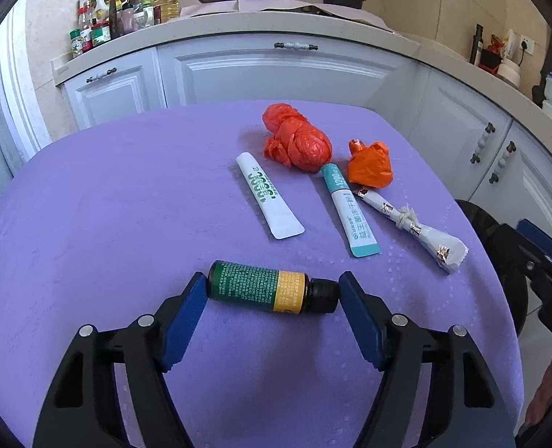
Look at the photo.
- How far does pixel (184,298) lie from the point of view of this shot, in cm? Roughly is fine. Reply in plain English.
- Looks like 9 cm.
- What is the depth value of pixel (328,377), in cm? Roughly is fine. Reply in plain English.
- 10 cm.
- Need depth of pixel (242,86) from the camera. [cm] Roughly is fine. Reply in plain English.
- Depth: 56 cm.
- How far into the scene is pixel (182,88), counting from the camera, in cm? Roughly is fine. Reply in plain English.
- 54 cm.
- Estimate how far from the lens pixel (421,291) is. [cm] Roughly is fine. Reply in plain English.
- 13 cm.
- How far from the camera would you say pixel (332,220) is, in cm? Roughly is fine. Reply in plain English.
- It's roughly 17 cm from the lens.
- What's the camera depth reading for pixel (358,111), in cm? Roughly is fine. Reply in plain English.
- Roughly 33 cm from the viewpoint.
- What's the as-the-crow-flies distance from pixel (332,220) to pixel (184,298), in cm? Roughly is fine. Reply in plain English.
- My estimate is 12 cm.
